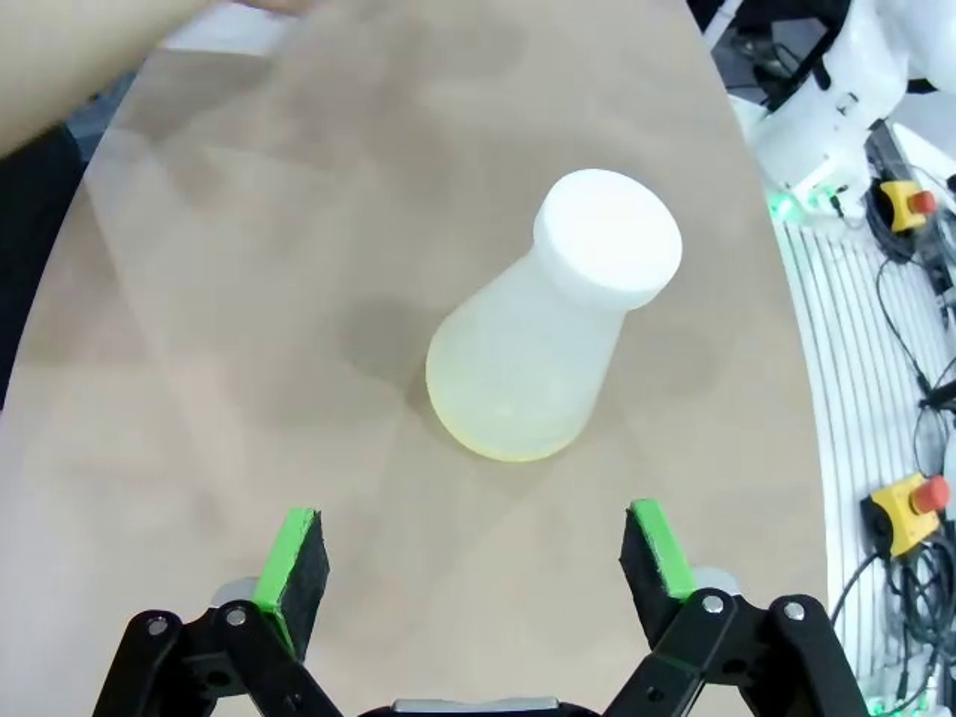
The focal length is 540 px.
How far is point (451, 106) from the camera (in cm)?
41.3
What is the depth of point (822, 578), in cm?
32.2
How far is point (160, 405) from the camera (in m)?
0.290
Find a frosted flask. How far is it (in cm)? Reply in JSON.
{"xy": [519, 357], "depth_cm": 22.8}
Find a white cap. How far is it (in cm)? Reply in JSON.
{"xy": [605, 235], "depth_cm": 17.4}
